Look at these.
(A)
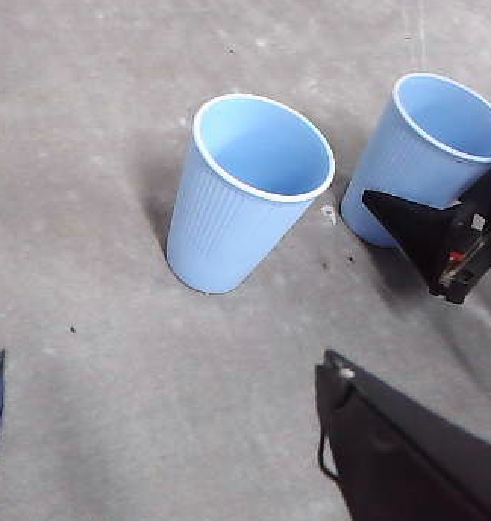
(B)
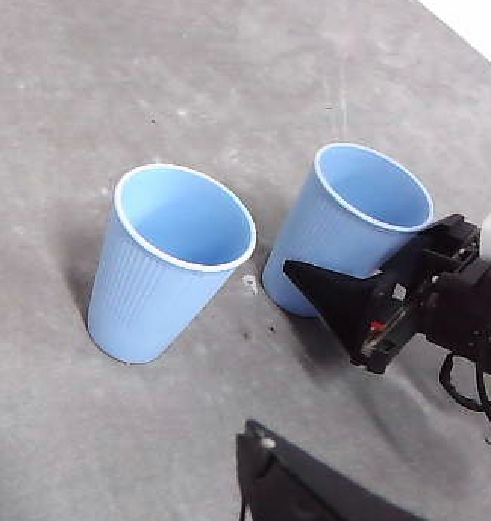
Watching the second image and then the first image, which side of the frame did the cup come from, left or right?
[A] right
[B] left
[B]
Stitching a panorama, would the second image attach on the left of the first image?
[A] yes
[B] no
[B]
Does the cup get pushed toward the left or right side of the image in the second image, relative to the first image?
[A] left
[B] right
[A]
